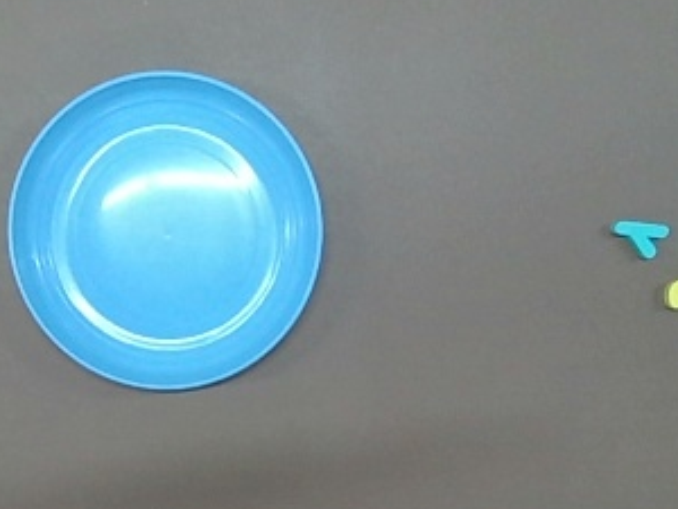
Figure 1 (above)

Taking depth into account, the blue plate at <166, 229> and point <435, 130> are 18.4 centimeters apart.
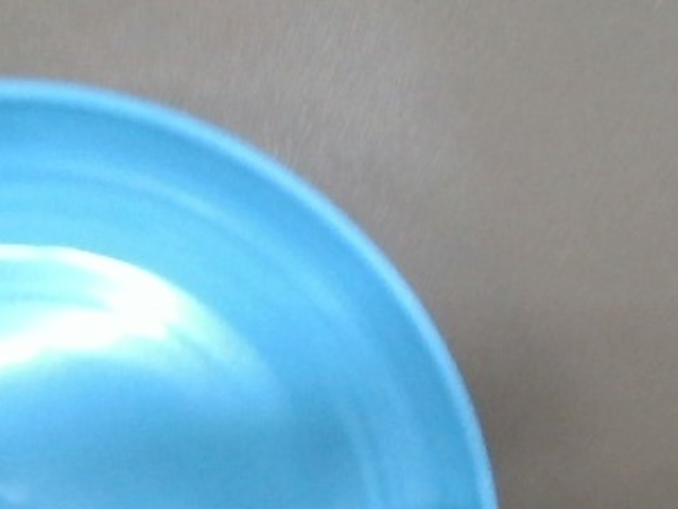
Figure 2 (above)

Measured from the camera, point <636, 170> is 21.3 centimeters away.
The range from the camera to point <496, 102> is 20.8 centimeters.
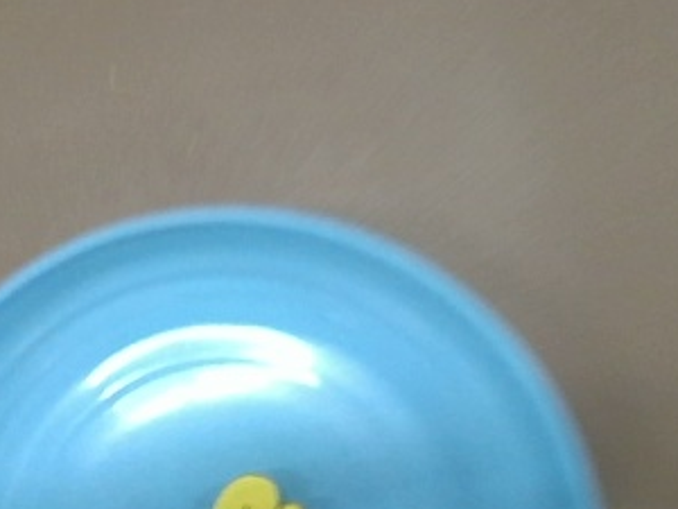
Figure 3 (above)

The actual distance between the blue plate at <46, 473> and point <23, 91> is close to 11.5 centimeters.
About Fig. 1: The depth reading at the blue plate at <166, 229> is 56.2 centimeters.
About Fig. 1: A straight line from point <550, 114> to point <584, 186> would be 5.2 centimeters long.
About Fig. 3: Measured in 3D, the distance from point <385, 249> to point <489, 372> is 4.4 centimeters.
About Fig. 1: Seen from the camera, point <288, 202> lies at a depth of 56.7 centimeters.
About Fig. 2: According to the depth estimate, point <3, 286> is 17.9 centimeters from the camera.
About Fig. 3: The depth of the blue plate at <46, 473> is 24.0 centimeters.
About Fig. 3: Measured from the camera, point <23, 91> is 26.3 centimeters away.
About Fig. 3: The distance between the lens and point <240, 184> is 26.4 centimeters.
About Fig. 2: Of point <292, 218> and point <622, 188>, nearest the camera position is point <292, 218>.
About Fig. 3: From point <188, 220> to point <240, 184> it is 2.9 centimeters.
